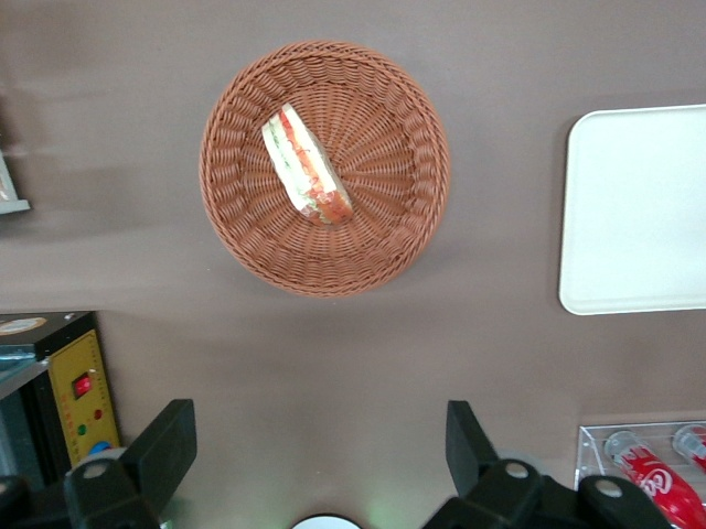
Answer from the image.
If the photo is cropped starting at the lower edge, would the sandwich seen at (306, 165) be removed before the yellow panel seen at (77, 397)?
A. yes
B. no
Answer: B. no
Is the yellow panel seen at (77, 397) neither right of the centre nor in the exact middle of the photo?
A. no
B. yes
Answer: B. yes
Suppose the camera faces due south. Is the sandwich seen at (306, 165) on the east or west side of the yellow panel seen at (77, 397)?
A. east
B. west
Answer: B. west
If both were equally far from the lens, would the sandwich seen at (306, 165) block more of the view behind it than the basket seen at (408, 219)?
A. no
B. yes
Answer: A. no
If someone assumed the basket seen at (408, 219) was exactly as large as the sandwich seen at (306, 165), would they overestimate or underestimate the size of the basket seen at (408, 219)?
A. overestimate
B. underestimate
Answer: B. underestimate
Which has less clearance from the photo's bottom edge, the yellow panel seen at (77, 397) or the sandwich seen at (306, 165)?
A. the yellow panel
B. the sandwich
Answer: A. the yellow panel
